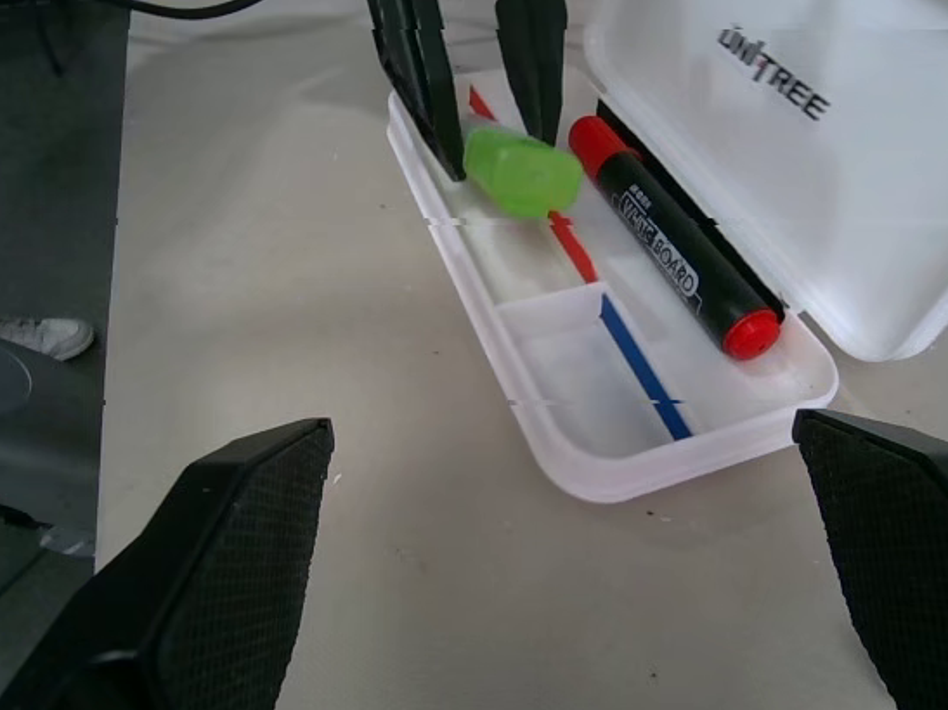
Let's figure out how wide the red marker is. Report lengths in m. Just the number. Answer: 0.018
